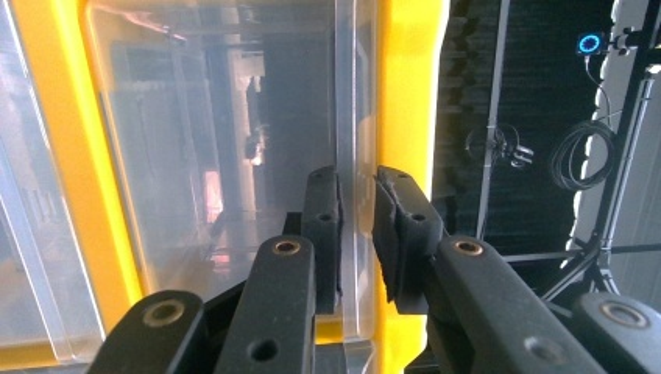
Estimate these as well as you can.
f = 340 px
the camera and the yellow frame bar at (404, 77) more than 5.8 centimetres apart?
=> yes
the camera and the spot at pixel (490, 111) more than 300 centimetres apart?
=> no
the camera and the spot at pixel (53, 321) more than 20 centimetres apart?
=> no
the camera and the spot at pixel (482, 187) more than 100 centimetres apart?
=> yes
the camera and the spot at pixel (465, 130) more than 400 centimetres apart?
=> no
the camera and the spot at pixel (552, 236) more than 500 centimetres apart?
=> no
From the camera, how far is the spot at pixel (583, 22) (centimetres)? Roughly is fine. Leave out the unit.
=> 186
